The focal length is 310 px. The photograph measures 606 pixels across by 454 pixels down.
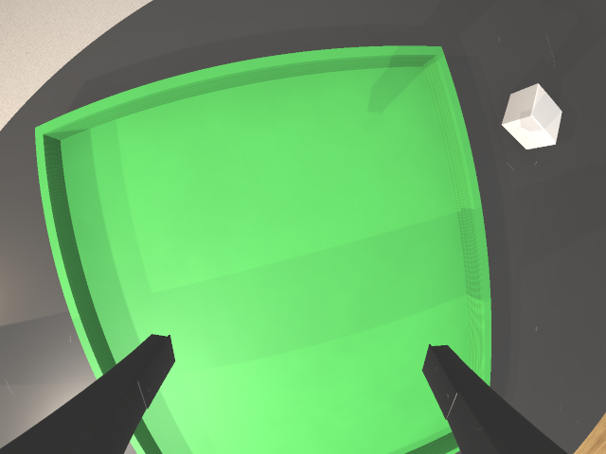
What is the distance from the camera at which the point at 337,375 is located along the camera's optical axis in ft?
0.60

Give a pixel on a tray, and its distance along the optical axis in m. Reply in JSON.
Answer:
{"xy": [277, 248], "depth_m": 0.174}

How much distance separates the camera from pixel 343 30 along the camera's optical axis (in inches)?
6.89

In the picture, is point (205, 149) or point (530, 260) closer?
point (205, 149)

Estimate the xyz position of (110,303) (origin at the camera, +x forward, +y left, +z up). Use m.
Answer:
(0.159, 0.116, -0.046)

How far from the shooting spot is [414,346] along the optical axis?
19.2cm

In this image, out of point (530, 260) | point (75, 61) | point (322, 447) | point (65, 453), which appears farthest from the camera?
point (530, 260)

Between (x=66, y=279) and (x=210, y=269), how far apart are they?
0.09m

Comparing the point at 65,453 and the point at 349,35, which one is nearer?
the point at 65,453

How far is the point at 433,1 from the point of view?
0.605 feet

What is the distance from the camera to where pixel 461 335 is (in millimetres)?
199

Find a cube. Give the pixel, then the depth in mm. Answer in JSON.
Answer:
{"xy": [532, 117], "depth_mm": 166}

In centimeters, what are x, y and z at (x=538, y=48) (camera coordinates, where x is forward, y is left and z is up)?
(20.5, -22.6, 17.1)

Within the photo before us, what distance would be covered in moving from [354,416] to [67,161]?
252mm

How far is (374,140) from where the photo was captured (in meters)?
0.18

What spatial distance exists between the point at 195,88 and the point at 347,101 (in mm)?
88

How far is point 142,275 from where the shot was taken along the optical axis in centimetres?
16.2

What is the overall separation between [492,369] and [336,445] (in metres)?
0.14

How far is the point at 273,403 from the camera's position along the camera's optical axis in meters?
0.18
